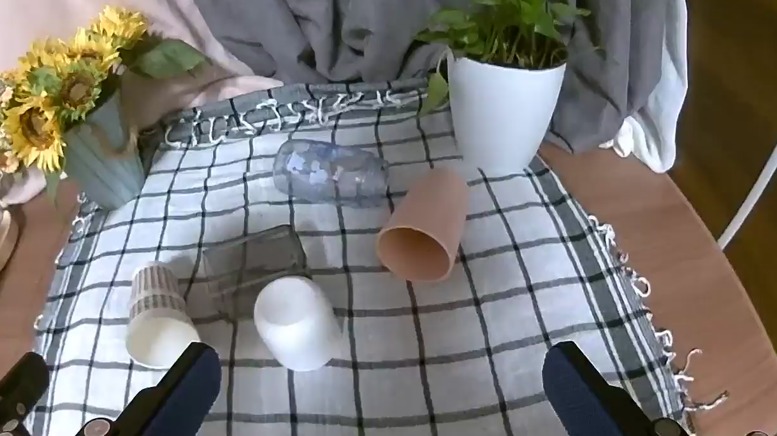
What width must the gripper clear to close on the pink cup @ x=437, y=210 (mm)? around 65 mm
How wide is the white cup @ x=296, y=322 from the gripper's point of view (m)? around 0.063 m
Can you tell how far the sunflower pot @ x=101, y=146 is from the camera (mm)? around 416 mm
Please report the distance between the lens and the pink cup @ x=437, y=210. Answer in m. around 0.360 m
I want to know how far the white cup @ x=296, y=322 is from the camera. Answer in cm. around 29.2 cm
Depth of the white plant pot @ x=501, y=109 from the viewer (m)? around 0.403 m
